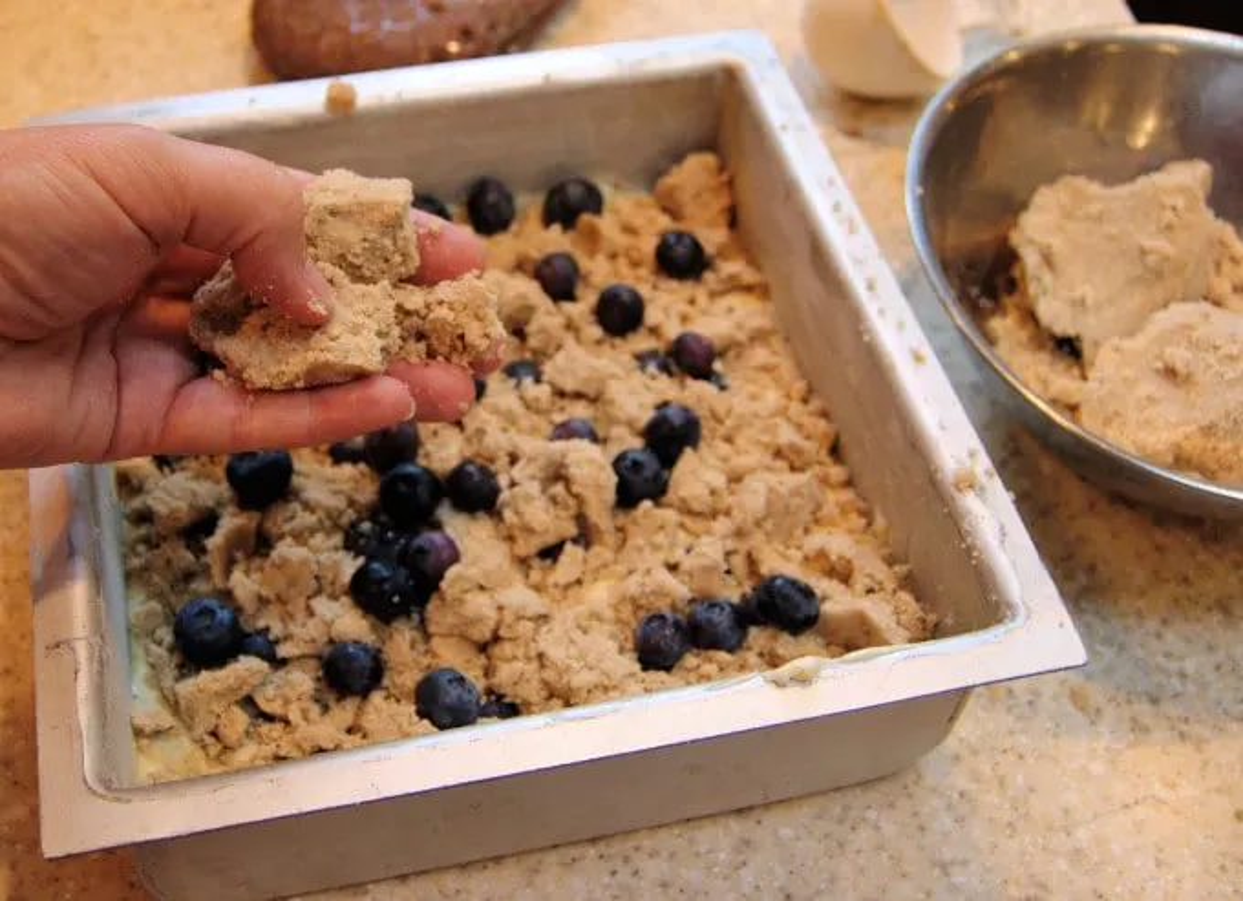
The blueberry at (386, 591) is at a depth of 0.40 metres.
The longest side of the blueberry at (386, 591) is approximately 0.02 metres.
